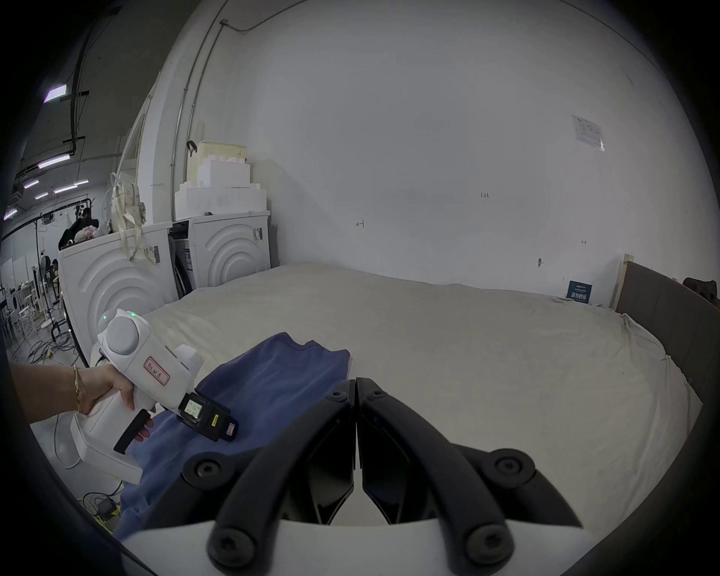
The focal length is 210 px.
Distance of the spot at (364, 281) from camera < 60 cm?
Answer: Nope.
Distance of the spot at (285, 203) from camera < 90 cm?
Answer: Nope.
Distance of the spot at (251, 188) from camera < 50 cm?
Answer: Nope.
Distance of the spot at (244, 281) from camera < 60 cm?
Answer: Nope.
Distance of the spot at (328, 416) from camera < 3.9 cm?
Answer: Nope.
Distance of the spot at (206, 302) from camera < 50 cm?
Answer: Nope.
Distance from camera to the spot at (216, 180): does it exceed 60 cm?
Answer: Yep.
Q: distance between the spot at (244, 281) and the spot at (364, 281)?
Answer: 55 cm.
